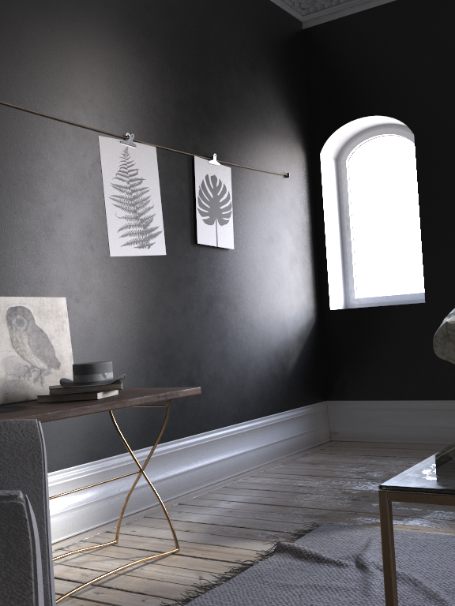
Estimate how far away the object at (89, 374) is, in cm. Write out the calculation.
Endpoints: (60, 379), (125, 375)
True span ~ 27.1 cm
Apparent span = sqrt((125 - 60)**2 + (379 - 375)**2) = 65 px
Focal length ~ 700 px
Distance = focal length * true span / apparent span = 700 * 27.1 / 65 = 291.8 cm
